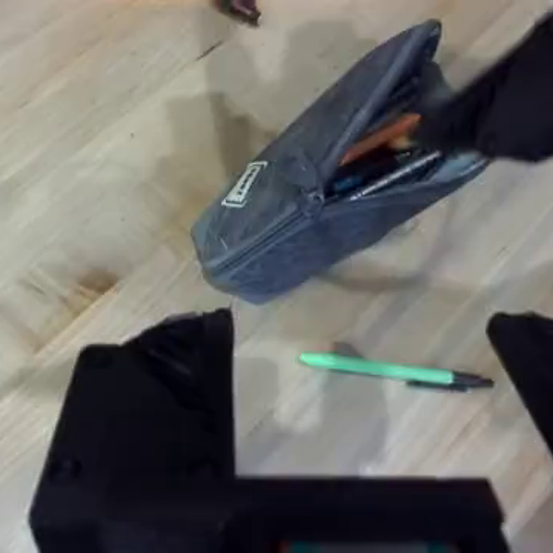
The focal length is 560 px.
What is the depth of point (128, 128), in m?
0.414
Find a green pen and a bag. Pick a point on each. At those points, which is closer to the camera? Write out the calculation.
Green pen: at (426, 377), depth ≈ 40.3 cm
Bag: at (278, 229), depth ≈ 32.8 cm
Comparison: 32.8 < 40.3
Closer to the camera: bag
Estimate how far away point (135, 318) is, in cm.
38.5
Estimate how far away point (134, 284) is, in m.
0.390
